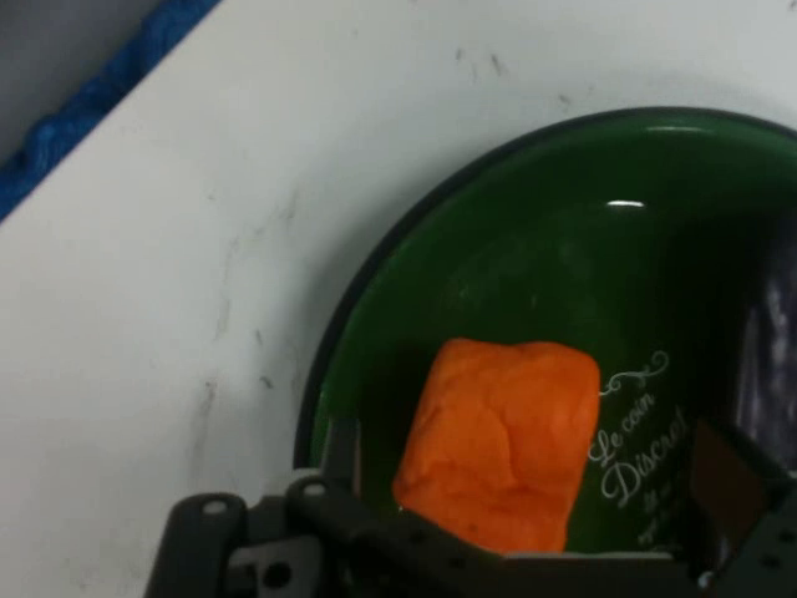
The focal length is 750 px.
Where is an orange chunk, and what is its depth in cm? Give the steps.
Position in the image: (504, 437)
Edge pixels: (414, 418), (585, 463)
Apparent size = √((585 - 414)² + (463 - 418)²) = 177 px
Physical size ≈ 4.8 cm
Distance from the camera = focal length · physical size / apparent size = 750 · 4.8 / 177 = 20.3 cm
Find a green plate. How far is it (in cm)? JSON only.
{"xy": [374, 324], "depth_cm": 23.0}
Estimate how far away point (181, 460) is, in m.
0.233
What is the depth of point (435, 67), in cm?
24.3
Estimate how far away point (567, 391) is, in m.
0.206
